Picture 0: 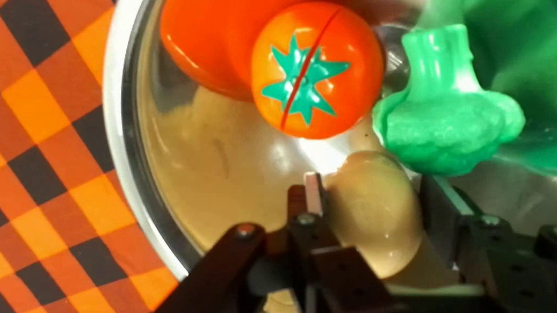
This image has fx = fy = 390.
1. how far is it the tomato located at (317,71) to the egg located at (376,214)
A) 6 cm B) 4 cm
A
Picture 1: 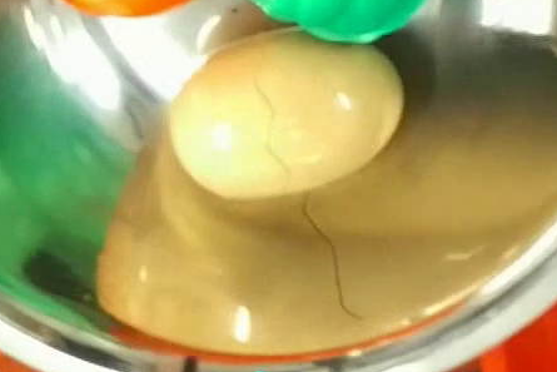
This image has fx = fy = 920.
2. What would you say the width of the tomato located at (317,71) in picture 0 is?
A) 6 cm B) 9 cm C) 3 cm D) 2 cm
A
